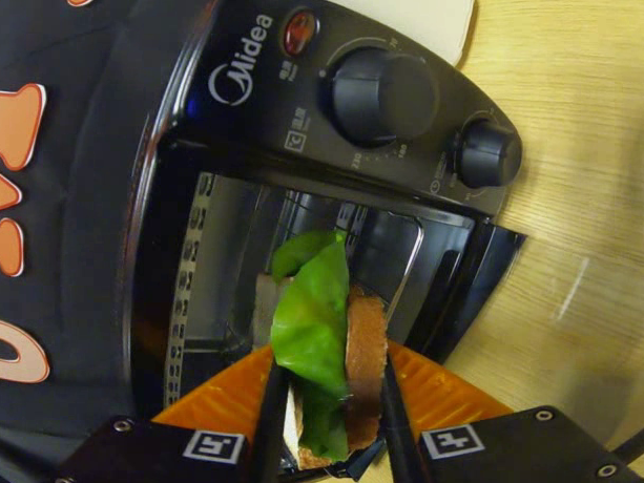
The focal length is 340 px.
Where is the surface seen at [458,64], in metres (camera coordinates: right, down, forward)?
(0.115, -0.165, 0.233)

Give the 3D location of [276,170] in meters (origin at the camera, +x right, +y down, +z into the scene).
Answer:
(-0.013, -0.023, 0.097)

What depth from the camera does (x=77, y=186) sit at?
446mm

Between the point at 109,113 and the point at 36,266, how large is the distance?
33.5 centimetres

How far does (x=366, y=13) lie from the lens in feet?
0.531

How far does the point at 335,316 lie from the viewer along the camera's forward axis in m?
0.124

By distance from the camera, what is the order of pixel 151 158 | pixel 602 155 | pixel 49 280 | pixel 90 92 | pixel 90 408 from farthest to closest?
pixel 90 408 > pixel 49 280 > pixel 90 92 > pixel 602 155 > pixel 151 158

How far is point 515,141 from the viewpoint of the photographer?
128 millimetres

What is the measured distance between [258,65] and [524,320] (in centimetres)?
20.2

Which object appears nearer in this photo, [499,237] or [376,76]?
[376,76]

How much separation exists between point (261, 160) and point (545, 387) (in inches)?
8.06

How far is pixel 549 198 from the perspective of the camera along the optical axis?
0.172 meters

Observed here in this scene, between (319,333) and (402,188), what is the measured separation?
0.067 meters

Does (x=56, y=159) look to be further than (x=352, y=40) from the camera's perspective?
Yes

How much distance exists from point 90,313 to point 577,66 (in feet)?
2.591

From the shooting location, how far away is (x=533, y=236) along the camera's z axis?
0.591 feet

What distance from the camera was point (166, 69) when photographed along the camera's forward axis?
438 millimetres

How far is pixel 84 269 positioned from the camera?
50.8 cm

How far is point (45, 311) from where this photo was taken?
1.625ft

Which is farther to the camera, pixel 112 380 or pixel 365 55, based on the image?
pixel 112 380

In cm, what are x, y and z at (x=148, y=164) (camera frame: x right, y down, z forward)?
(-4.5, -2.2, 8.0)

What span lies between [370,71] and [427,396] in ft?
0.376

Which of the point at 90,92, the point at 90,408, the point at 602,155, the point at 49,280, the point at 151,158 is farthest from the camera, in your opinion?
the point at 90,408
